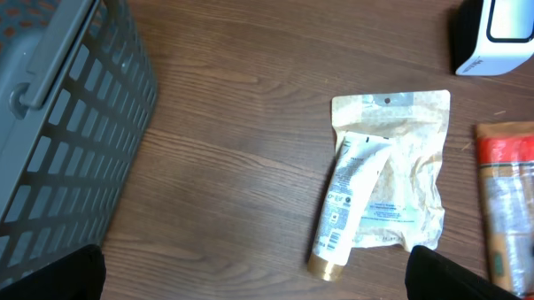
The grey plastic lattice basket seen at 62,80 is how far from the camera in centimetres? Round it. -> ~19 cm.
Work out how far left or right the grey plastic lattice basket seen at 62,80 is from the claw. (Unit: centimetres) Round it. -> 13 cm left.
